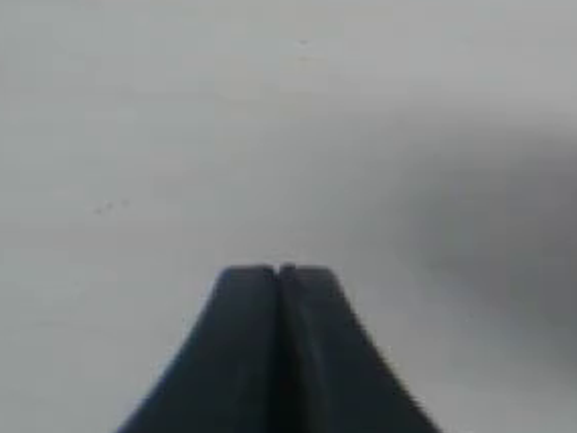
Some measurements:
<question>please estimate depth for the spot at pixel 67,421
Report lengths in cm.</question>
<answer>30.6 cm</answer>
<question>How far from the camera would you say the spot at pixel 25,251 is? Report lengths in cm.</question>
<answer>35.1 cm</answer>
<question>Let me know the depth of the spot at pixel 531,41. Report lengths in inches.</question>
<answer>19.8 in</answer>
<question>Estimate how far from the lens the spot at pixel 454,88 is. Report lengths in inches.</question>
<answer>18.2 in</answer>
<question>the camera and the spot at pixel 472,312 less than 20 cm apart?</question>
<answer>no</answer>
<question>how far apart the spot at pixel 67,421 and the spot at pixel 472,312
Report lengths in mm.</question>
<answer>143 mm</answer>
